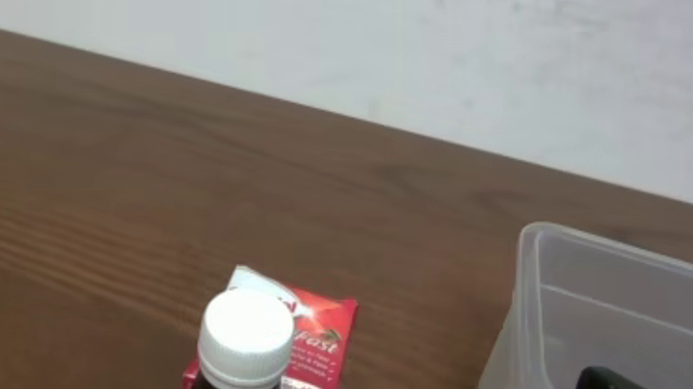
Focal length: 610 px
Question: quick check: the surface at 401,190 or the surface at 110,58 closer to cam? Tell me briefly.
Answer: I'd say the surface at 401,190.

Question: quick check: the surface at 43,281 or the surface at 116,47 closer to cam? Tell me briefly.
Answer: I'd say the surface at 43,281.

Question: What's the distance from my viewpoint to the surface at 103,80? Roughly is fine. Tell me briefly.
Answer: The depth is 59 centimetres.

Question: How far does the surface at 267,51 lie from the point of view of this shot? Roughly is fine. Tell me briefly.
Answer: It's roughly 62 centimetres from the lens.

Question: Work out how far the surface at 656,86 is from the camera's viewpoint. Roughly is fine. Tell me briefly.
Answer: About 57 centimetres from the camera.

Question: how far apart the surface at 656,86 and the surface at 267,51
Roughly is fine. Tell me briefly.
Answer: About 36 centimetres, straight-line.

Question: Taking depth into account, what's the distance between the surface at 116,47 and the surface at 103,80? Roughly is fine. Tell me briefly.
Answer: Roughly 7 centimetres in a straight line.

